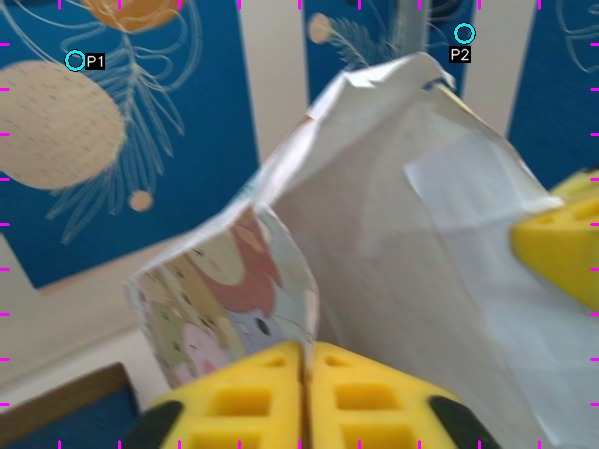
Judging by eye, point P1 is 486 mm from the camera.
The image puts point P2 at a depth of 716 mm.
